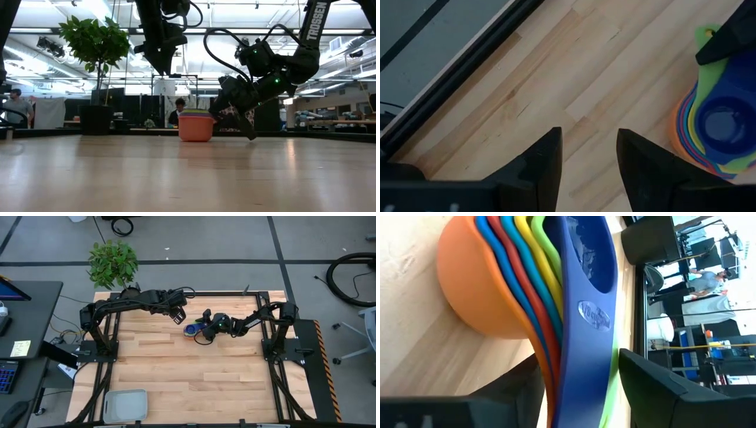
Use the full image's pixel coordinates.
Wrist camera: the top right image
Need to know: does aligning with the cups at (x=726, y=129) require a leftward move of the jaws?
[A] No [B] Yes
A
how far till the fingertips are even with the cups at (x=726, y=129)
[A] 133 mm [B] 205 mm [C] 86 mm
C
